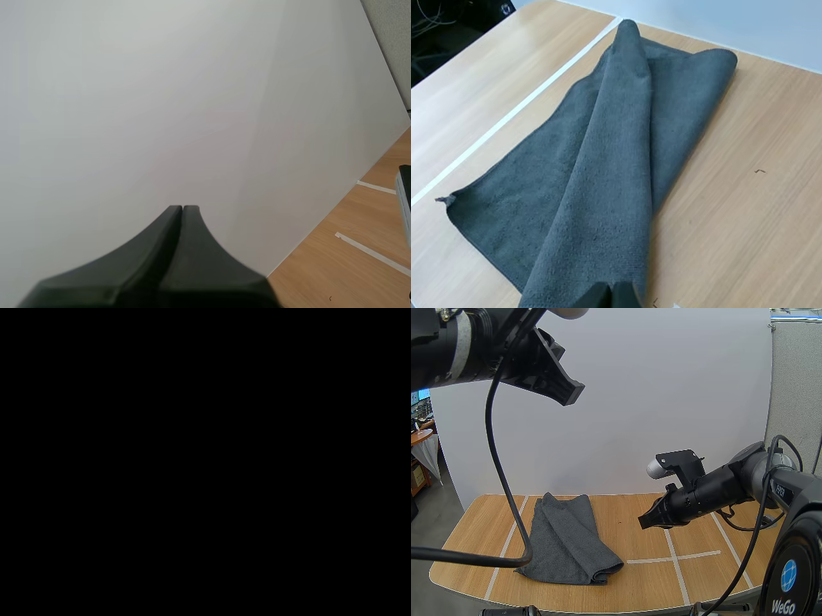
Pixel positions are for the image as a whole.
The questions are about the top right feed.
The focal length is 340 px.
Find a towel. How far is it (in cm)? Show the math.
Position in the image: (606, 166)
Opposite edges: (509, 280), (736, 57)
Span in pixels = sqrt((736 - 509)^2 + (280 - 57)^2) = 318 px
Real span ≈ 33.5 cm
Distance from the camera = focal length * real span / span in pixels = 340 * 33.5 / 318 = 35.8 cm
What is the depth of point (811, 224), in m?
0.283
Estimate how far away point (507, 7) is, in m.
1.837
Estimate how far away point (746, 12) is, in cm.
37.3
